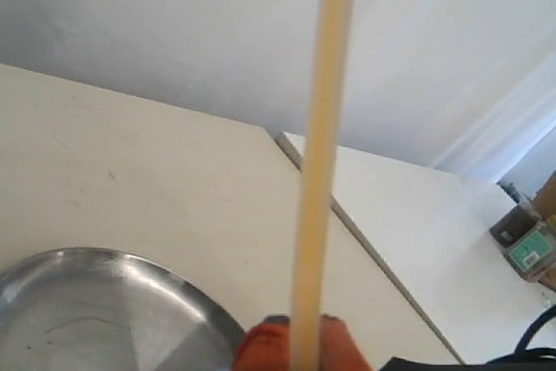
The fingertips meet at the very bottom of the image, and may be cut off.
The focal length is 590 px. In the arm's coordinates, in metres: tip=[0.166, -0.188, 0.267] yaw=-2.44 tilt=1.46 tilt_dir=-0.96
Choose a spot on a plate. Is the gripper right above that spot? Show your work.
Plate: pixel (61, 336)
Where the gripper would land: below the image
Gap right in the image ≈ -0.004 m
Gap up in the image ≈ 0.248 m
Image right, in the arm's axes = (cos(yaw), sin(yaw)) = (cos(-2.44), sin(-2.44)) = (-0.764, -0.645)
Image up, in the arm's axes = (-sin(yaw), cos(yaw)) = (0.645, -0.764)
Move = gap right × image right + gap up × image up = -0.004 × (-0.764, -0.645) + 0.248 × (0.645, -0.764) = (0.163, -0.187) m
Target = tip + move = (0.166, -0.188) + (0.163, -0.187) = (0.329, -0.375) m
Length of the move = √(0.163² + (-0.187)²) = 0.248 m
Lined up (within 0.02 m)? 0.248 ≥ 0.02, so no
